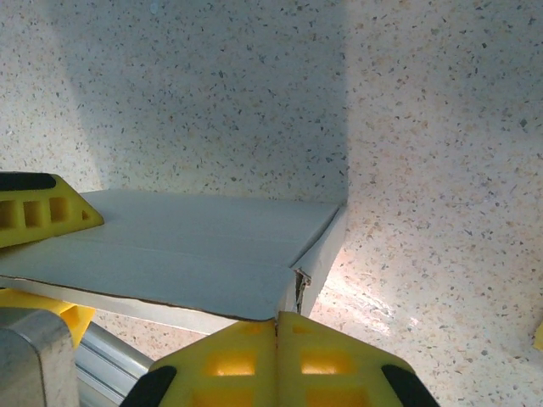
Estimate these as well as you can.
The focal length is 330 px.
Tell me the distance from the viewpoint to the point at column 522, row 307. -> Roughly 20.1 cm.
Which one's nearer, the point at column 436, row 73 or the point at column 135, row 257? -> The closer one is the point at column 135, row 257.
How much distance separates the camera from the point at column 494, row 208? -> It's roughly 19.6 cm from the lens.
